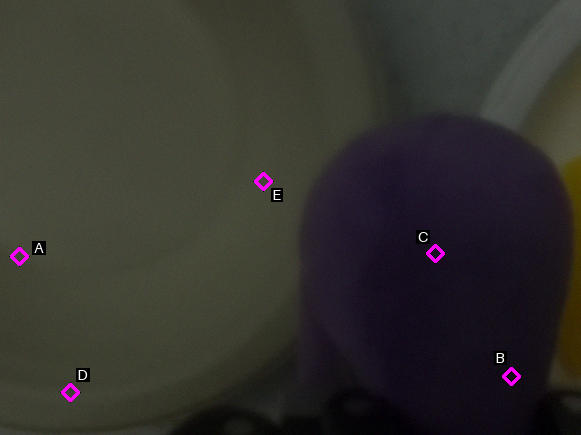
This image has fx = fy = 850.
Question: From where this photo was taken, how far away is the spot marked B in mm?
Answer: Somewhere near 127 millimetres.

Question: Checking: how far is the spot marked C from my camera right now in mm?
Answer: 121 millimetres or so.

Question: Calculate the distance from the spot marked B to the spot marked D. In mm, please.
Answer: That's roughly 134 millimetres.

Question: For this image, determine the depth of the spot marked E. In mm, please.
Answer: I'd estimate 237 millimetres.

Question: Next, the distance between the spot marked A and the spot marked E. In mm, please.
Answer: They're about 76 millimetres apart.

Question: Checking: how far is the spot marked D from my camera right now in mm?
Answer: The camera is 222 millimetres from the spot marked D.

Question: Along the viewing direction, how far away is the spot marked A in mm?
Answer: Close to 246 millimetres.

